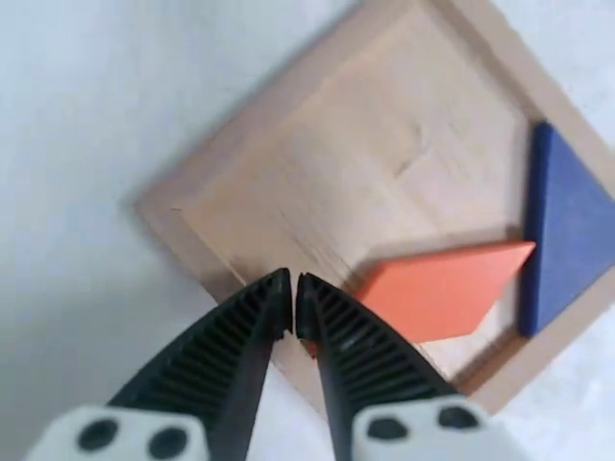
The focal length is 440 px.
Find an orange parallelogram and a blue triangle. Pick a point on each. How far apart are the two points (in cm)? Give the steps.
Orange parallelogram: pixel (436, 288), depth ≈ 14.2 cm
Blue triangle: pixel (567, 240), depth ≈ 14.1 cm
Difference across the image ≈ 4.4 cm
Depth difference = 14.2 - 14.1 = 0.1 cm
Total distance = sqrt(difference across the image^2 + depth difference^2) = sqrt(4.4^2 + 0.1^2) = 4.4 cm
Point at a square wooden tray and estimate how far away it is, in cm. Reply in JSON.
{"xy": [288, 164], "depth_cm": 14.2}
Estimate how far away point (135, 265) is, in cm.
13.9
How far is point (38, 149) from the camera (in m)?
0.138
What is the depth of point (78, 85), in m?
0.140
